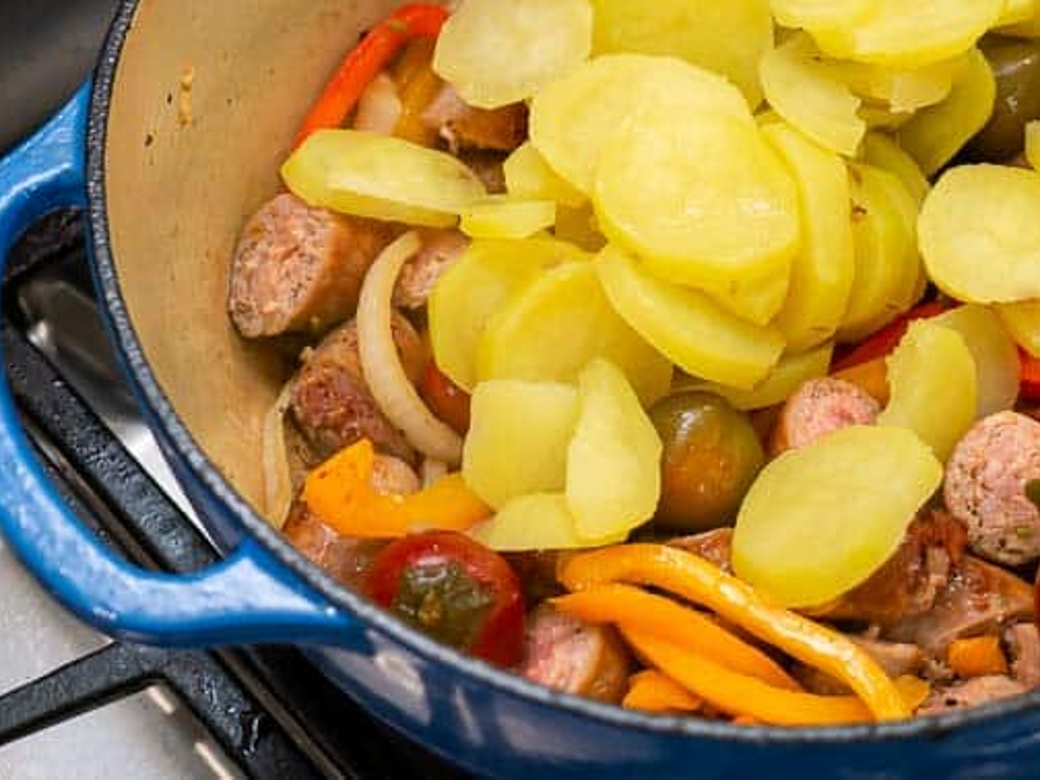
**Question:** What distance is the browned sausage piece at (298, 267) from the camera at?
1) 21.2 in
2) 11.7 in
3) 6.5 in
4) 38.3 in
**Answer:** 1) 21.2 in

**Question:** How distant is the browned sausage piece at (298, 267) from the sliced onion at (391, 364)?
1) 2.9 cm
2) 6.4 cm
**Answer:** 1) 2.9 cm

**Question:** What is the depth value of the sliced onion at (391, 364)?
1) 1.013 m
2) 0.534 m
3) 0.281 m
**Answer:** 2) 0.534 m

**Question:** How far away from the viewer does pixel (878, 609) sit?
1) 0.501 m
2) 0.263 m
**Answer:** 1) 0.501 m

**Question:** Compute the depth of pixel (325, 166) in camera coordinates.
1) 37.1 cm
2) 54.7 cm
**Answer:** 2) 54.7 cm

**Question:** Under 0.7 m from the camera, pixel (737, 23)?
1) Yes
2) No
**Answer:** 1) Yes

